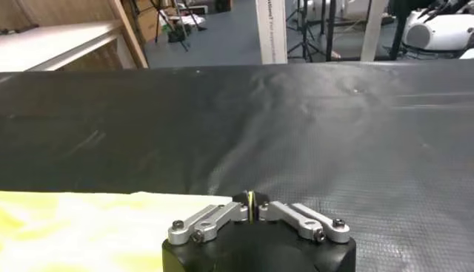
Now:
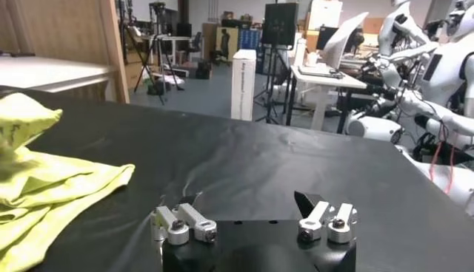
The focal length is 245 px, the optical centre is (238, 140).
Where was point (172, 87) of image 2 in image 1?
[193, 29]
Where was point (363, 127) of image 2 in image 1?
[428, 32]
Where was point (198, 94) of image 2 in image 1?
[221, 31]
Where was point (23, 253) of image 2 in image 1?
out of view
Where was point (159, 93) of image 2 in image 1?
[180, 39]
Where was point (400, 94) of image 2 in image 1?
out of view
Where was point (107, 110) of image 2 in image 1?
[105, 83]
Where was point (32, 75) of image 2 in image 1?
[34, 51]
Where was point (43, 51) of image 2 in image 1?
[47, 18]
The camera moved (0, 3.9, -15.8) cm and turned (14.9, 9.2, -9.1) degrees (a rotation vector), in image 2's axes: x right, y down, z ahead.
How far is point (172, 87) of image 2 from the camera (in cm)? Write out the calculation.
In image 1: (193, 29)
Lens distortion: small
Without the rotation = (193, 29) rotated by (-14.9, -9.2, 9.1) degrees = (169, 88)
Shift in x = 169 − 172 = -3 px, too small to triangulate
Depth ≈ 431.9 cm
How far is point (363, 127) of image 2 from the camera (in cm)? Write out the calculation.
In image 1: (428, 32)
Lens distortion: small
Without the rotation = (428, 32) rotated by (-14.9, -9.2, 9.1) degrees = (371, 131)
Shift in x = 371 − 363 = 8 px, too small to triangulate
Depth ≈ 249.1 cm
